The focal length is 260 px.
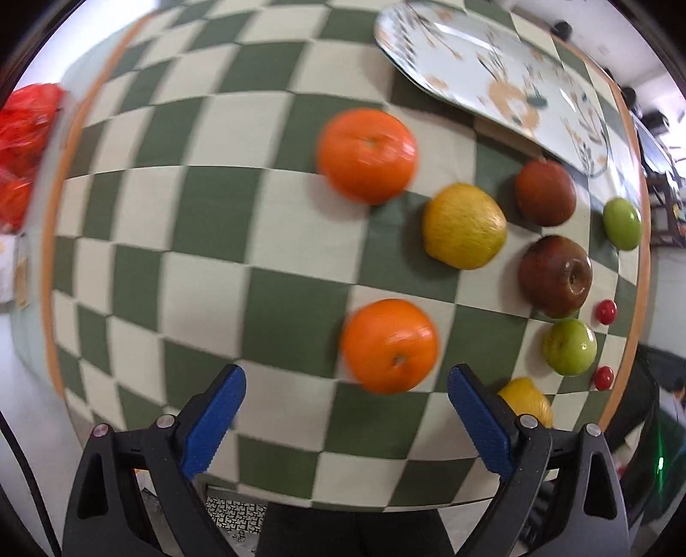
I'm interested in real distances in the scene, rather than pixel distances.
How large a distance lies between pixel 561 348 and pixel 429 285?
144 mm

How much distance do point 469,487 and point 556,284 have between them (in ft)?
0.83

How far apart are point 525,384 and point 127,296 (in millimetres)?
388

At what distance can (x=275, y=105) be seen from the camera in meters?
0.18

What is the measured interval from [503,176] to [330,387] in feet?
0.79

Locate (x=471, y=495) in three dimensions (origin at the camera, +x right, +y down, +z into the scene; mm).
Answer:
(159, 257, 227)

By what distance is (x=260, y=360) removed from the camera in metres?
0.21

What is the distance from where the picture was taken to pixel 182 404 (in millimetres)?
212

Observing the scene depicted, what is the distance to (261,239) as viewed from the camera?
0.20 meters

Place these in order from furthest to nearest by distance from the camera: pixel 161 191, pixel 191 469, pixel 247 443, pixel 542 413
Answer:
pixel 247 443, pixel 161 191, pixel 542 413, pixel 191 469

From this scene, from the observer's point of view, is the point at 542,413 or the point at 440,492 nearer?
the point at 542,413

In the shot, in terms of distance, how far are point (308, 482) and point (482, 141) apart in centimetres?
37.4

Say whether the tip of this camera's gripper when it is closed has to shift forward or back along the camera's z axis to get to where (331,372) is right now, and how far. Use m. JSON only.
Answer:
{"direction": "forward", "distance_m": 0.076}

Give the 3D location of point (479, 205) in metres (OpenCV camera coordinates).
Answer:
(0.088, -0.056, 0.150)

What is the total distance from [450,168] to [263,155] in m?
0.15

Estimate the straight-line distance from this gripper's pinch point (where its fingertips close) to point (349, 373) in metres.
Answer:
0.08

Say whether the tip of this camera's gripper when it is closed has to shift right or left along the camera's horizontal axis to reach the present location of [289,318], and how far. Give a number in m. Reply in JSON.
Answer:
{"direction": "left", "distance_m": 0.043}

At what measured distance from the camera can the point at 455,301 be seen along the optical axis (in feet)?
0.66

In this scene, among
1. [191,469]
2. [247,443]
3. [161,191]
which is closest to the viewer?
[191,469]

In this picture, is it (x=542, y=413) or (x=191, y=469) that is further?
(x=542, y=413)

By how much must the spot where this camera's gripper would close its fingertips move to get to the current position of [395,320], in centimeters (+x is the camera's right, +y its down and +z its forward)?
(3.3, -1.5, 4.0)

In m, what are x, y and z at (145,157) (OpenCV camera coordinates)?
(-0.204, -0.136, 0.185)

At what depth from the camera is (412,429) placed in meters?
0.21

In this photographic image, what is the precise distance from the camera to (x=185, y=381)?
0.21 metres

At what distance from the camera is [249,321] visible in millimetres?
202

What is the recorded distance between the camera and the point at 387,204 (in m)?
0.19
